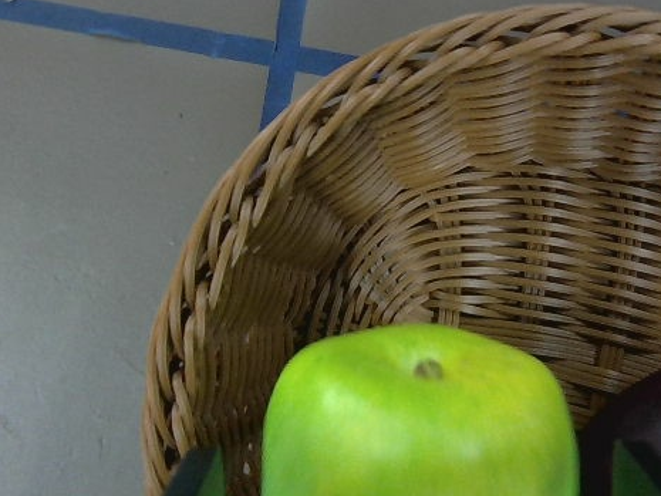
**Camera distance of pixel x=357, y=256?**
24.2 cm

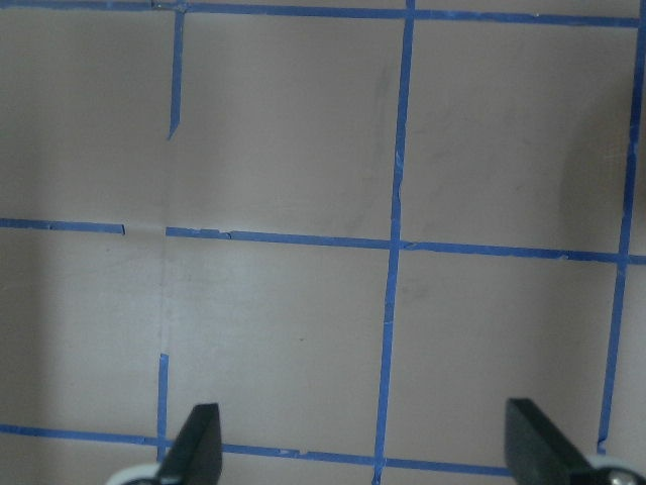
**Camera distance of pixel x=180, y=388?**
52.8 cm

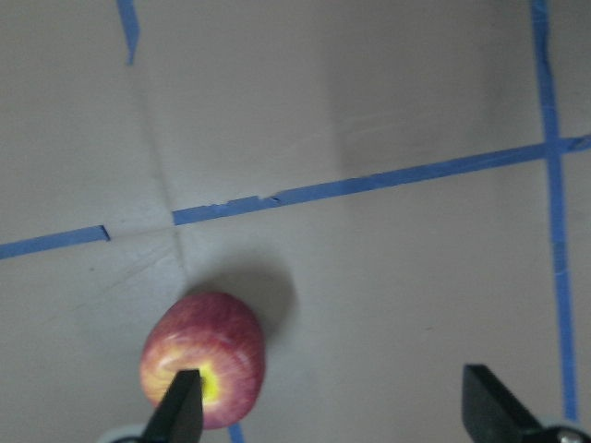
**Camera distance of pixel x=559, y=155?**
27.2 cm

